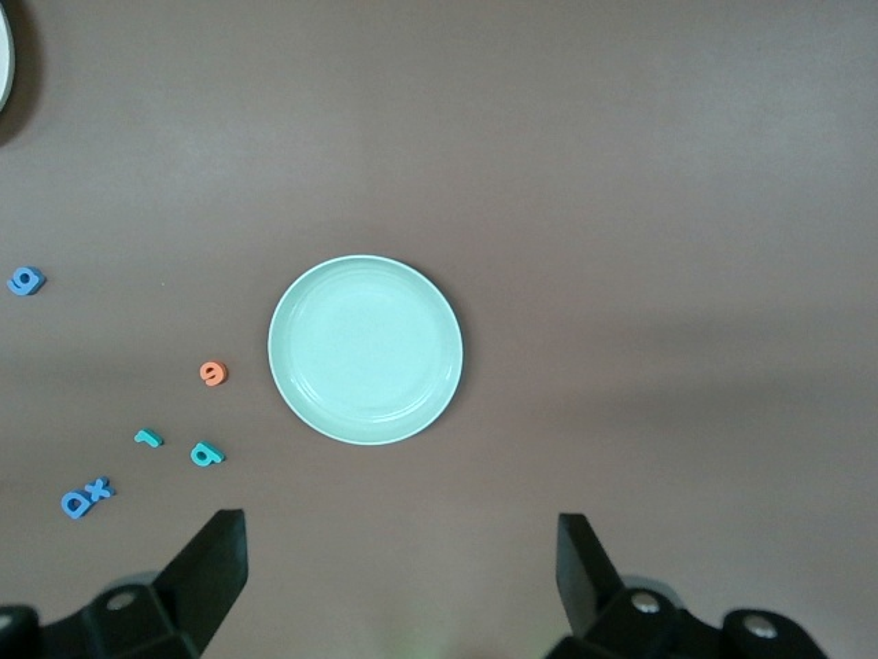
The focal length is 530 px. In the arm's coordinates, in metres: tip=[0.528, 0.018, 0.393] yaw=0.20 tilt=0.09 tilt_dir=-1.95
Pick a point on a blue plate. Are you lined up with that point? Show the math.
Blue plate: pixel (364, 335)
Spot straight below the gripper: (445, 320)
Error right in the picture ~ -0.086 m
Error up in the picture ~ -0.018 m
Picture right, in the arm's axes = (cos(yaw), sin(yaw)) = (cos(0.20), sin(0.20)) = (0.980, 0.199)
Picture up, in the arm's axes = (-sin(yaw), cos(yaw)) = (-0.199, 0.980)
Move = error right * picture right + error up * picture up = -0.086 * (0.980, 0.199) + (-0.018) * (-0.199, 0.980) = (-0.081, -0.035) m
New position = tip + move = (0.528, 0.018) + (-0.081, -0.035) = (0.447, -0.017) m
Length of the move = sqrt((-0.081)**2 + (-0.035)**2) = 0.088 m
Lined up (within 0.02 m)? 0.088 >= 0.02, so no
